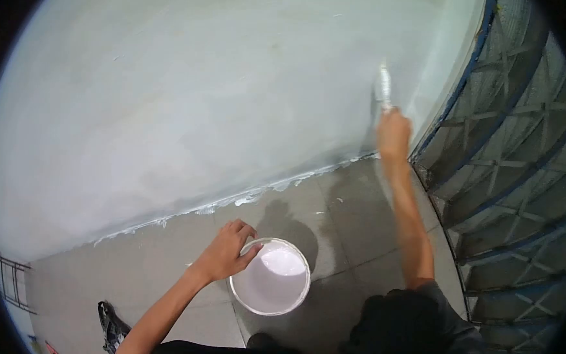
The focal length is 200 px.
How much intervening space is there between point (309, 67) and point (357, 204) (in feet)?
1.521

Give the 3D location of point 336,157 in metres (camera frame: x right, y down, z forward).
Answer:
(0.197, -0.073, 0.713)

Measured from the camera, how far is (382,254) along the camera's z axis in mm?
547

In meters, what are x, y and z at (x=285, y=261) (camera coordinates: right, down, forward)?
(0.006, 0.258, 0.572)

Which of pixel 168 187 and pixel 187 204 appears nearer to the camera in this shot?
pixel 168 187

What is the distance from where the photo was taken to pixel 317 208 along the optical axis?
2.174 feet

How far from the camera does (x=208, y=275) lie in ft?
0.880

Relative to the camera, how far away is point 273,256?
581 millimetres

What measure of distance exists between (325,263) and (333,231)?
0.111m

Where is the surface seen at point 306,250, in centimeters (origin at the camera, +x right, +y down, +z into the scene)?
(7.5, 23.2, 60.0)

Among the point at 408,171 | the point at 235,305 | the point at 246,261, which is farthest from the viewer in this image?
the point at 235,305

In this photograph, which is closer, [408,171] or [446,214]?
[408,171]

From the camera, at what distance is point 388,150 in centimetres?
30.3

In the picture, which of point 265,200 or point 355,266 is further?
point 265,200

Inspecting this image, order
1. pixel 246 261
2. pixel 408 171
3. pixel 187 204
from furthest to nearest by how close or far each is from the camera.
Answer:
pixel 187 204
pixel 246 261
pixel 408 171

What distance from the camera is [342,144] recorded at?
0.634 metres

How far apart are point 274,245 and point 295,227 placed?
98mm

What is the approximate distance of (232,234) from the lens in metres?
0.324

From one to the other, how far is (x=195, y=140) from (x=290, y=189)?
1.209 ft

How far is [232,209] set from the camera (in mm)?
703

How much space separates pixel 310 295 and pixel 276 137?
0.484 meters

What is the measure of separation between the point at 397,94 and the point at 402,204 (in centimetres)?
39.8

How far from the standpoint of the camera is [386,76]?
0.341 meters
